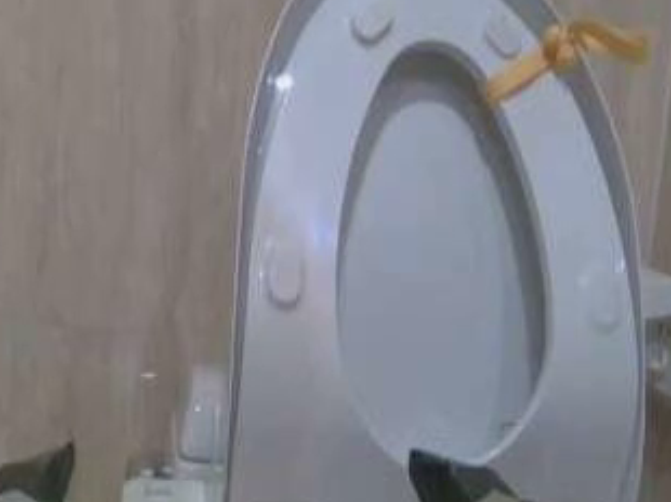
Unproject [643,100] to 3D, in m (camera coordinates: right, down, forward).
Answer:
(0.428, -0.160, 1.073)

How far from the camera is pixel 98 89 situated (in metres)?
0.86

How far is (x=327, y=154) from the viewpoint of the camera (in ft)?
2.02

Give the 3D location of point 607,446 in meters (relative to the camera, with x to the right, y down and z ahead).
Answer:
(0.232, 0.129, 0.657)

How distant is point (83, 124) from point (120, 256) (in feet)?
0.45

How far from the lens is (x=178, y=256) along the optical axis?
35.29 inches

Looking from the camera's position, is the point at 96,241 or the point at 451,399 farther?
the point at 96,241

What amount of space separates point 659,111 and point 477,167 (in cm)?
50.8

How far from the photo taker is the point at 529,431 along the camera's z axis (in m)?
0.64

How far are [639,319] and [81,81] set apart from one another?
25.68 inches

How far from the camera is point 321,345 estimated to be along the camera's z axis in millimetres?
591

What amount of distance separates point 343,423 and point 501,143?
0.833 feet

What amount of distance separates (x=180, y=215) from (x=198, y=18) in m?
0.19

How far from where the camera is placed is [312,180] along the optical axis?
606 mm

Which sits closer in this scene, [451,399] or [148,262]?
[451,399]

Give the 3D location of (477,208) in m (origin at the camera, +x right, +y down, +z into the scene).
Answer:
(0.130, -0.030, 0.696)

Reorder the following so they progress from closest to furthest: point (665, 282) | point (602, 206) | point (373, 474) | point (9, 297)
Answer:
1. point (373, 474)
2. point (602, 206)
3. point (9, 297)
4. point (665, 282)

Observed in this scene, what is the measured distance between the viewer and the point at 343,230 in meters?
0.64

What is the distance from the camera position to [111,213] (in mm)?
870

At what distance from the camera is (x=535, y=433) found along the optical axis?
644 millimetres

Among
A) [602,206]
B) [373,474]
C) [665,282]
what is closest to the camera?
[373,474]

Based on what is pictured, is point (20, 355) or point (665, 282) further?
point (665, 282)

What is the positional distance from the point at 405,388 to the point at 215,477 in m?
0.21
